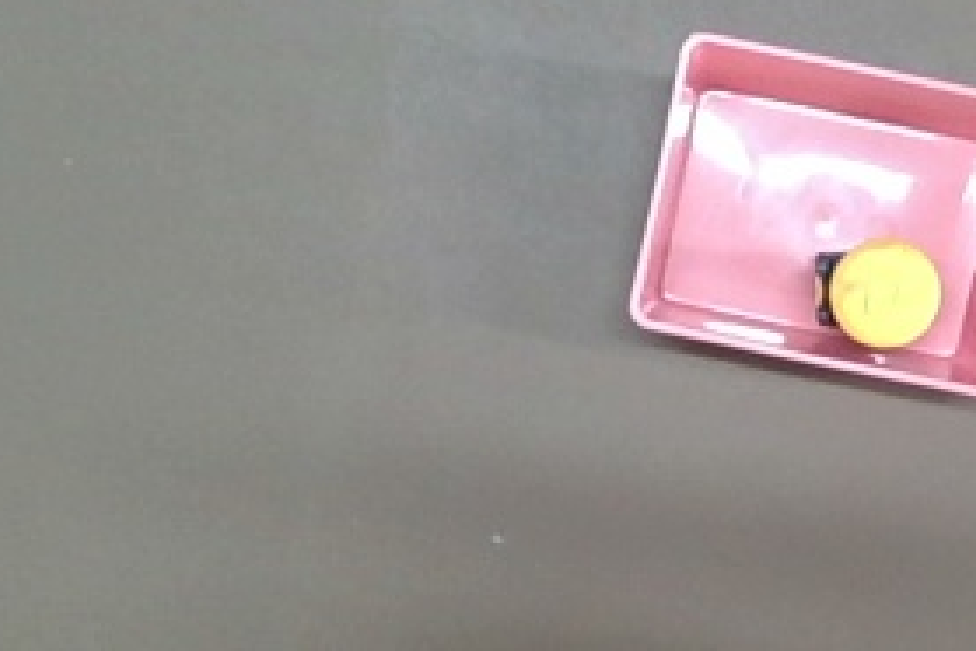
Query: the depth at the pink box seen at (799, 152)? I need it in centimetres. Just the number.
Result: 55.8
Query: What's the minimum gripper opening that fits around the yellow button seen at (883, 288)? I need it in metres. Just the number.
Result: 0.039
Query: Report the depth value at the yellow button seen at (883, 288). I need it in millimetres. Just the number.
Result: 481
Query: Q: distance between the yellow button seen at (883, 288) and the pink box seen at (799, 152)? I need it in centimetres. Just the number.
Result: 9.9
